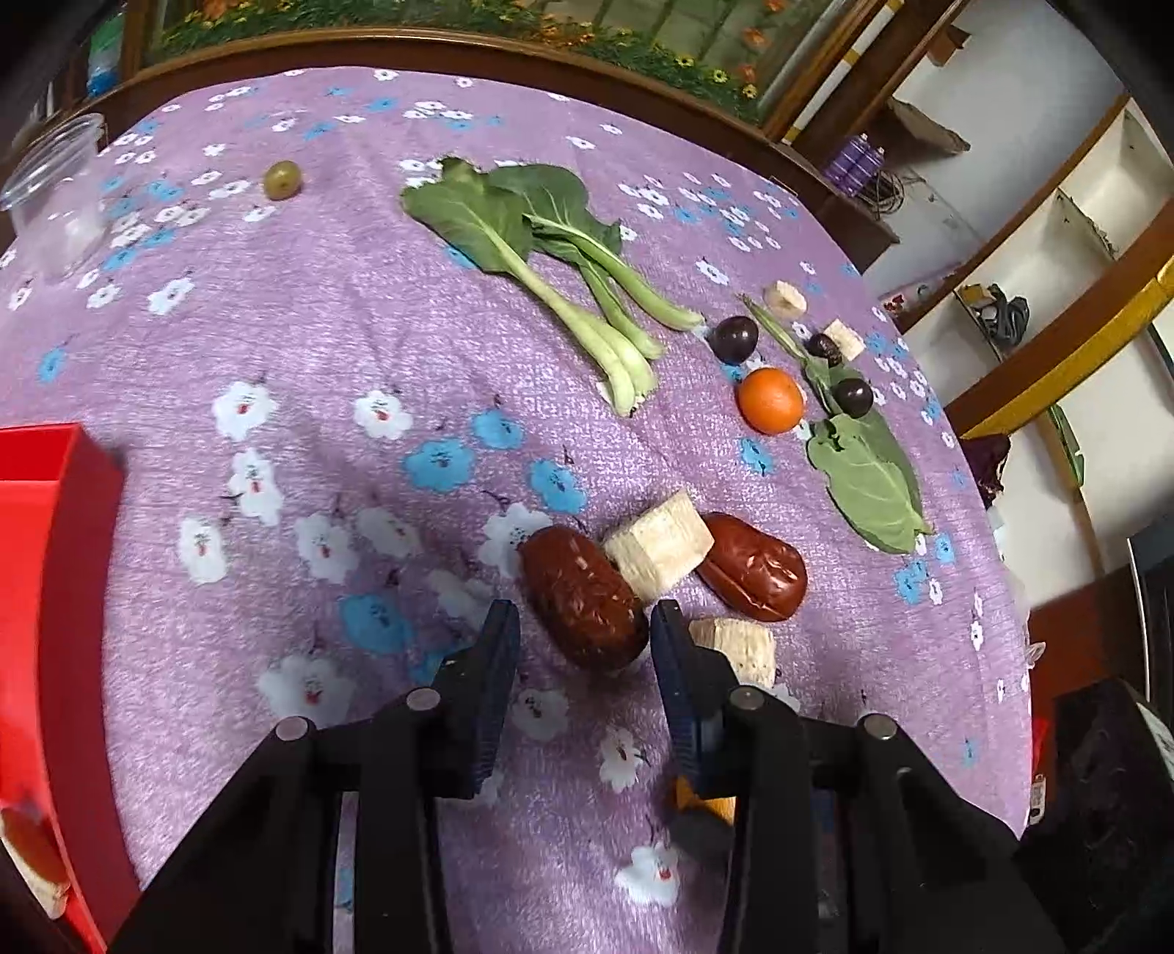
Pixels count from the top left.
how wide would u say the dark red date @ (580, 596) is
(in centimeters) around 2.7 centimeters
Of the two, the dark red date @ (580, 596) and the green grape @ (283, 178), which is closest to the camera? the dark red date
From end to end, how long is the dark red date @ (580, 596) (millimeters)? around 47 millimeters
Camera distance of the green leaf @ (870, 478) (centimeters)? around 22.6 centimeters
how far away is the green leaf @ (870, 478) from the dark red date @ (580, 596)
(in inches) around 8.0 inches
